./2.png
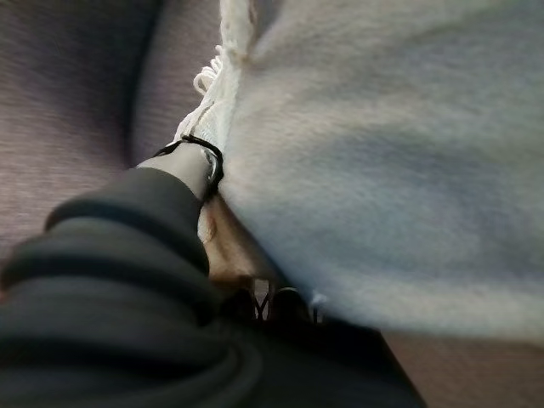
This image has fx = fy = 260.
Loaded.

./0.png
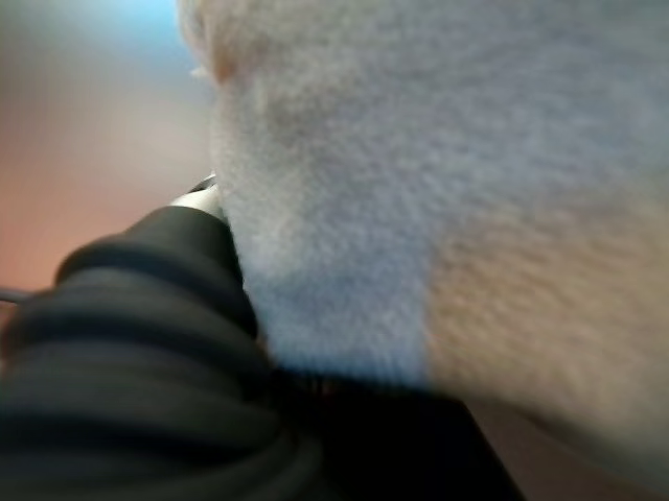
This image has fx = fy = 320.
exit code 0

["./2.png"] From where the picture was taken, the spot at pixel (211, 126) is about 0.101 m away.
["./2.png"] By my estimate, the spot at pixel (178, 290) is 0.051 m from the camera.
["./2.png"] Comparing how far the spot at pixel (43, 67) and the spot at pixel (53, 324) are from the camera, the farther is the spot at pixel (43, 67).
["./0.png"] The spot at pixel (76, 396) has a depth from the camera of 0.039 m.
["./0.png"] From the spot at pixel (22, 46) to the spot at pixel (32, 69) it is 0.036 m.
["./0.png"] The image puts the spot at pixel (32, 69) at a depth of 0.581 m.
